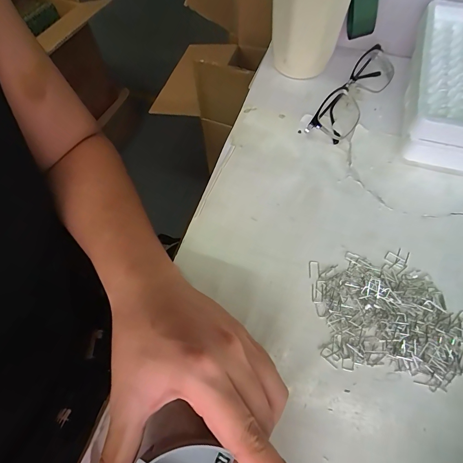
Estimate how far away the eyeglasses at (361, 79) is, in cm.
34.3
